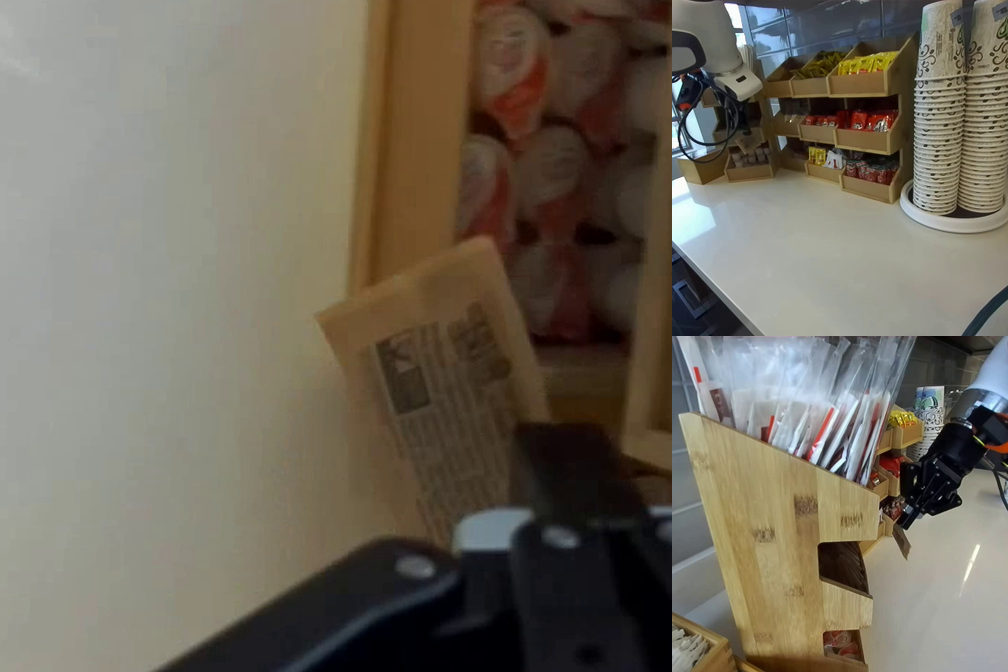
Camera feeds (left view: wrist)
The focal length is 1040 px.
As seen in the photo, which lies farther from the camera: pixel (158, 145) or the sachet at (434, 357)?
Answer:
pixel (158, 145)
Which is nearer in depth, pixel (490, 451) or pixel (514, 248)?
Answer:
pixel (490, 451)
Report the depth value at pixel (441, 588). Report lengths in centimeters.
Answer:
11.7
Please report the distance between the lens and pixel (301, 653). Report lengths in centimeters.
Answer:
10.3
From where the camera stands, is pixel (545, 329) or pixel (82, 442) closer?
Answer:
pixel (82, 442)
